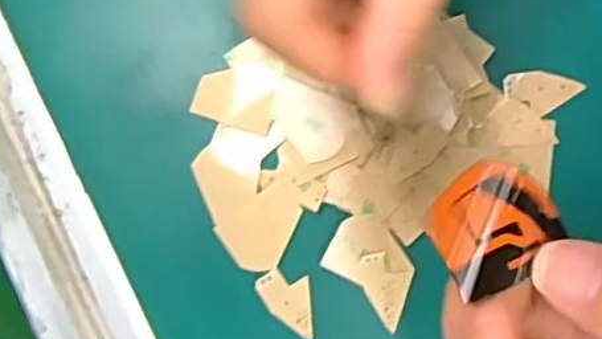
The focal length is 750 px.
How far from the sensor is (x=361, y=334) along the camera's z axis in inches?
10.20

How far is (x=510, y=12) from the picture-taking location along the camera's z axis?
0.261 meters

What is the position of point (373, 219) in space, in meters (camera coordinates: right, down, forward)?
(0.025, 0.017, 0.257)

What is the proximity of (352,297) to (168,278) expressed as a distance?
65 mm

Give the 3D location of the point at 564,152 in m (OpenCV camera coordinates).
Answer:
(0.091, -0.006, 0.259)

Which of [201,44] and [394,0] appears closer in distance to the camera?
[394,0]

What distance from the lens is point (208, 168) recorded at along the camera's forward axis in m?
0.267

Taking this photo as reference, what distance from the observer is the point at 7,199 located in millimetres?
274

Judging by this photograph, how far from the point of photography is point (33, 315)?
0.885 feet

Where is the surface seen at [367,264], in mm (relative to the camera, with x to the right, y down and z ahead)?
(23, 32, 258)

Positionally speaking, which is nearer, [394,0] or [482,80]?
[394,0]

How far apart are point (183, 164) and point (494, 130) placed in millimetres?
110

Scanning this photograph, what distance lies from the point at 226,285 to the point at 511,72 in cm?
12.4

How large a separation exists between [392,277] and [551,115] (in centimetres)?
7.8

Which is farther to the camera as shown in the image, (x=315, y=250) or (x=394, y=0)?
(x=315, y=250)

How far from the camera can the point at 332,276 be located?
26.1cm

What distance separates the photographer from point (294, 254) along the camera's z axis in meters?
0.262

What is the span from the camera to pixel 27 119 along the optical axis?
0.277 m

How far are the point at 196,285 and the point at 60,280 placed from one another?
0.050m

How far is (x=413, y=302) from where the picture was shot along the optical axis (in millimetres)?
258

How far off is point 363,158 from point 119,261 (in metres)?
0.094
